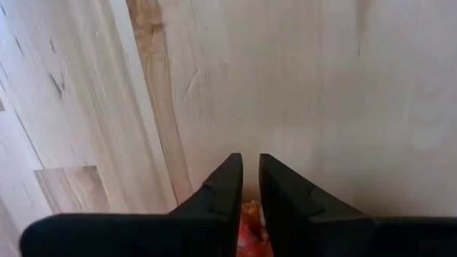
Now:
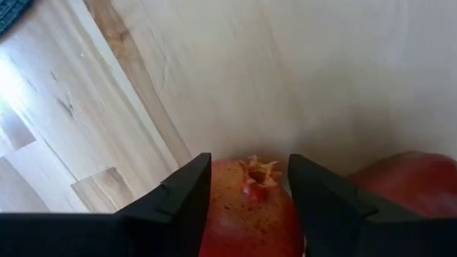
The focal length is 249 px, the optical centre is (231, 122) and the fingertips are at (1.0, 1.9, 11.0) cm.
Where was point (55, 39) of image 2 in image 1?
[68, 3]
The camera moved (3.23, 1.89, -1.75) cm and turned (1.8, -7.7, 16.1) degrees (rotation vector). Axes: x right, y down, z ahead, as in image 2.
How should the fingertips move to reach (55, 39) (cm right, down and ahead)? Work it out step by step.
Same point in image 1: (68, 3)
Lens distortion: small
With the camera's turn undone = (68, 3) rotated by (-1.8, 7.7, -16.1) degrees = (91, 62)
Parallax in x = 91 - 55 = 36 px
Pixels from centre = 91 - 231 = -140 px
Depth = (focal length * move right - pixels from centre * move ahead) / parallax = (249 * 3.23 - (-140) * (-1.75)) / 36 = (804.27 - 245) / 36 = 559.27 / 36 = 15.5 cm
Right of the camera = (x - centre x) * depth / focal length = (55 - 231) * 15.5 / 249 = -11.0 cm
Down from the camera = (y - centre y) * depth / focal length = (39 - 122) * 15.5 / 249 = -5.2 cm
From the fingertips = (right, down, depth) - fingertips = (-11.0, -5.2, 15.5) - (1.0, 1.9, 11.0) = (-12.0, -7.1, 4.5) cm
Would the fingertips close on that exact spot? no
